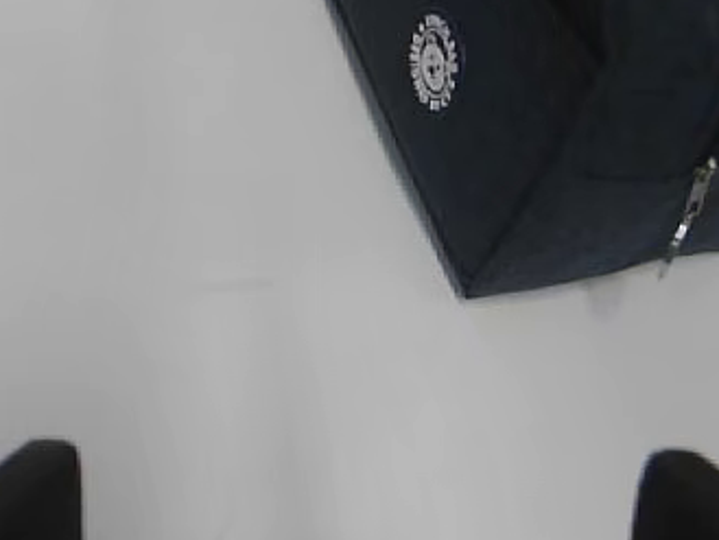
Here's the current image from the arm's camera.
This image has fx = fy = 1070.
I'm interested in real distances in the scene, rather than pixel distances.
### How far do you reckon the point at (256,149) is from the point at (715,289)? Round it. Answer in a sentence.
The distance from the point at (256,149) to the point at (715,289) is 12 cm.

### i need the depth for the point at (401,71)
Round it. Answer in a sentence.
The range from the camera to the point at (401,71) is 26 cm.

### What's the distance from my viewpoint to the point at (90,22)? Round it. Answer in a sentence.
From where the picture was taken, the point at (90,22) is about 30 cm away.

### Given 61 cm, is the point at (140,272) nearer the camera than that?
yes

### Please compute the straight-line distance between the point at (221,259) and the point at (140,272). Round it. Reply in plain English.
Straight-line distance, the point at (221,259) to the point at (140,272): 2 cm.

### Does the point at (256,149) appear deeper in the image than the point at (582,488)?
yes

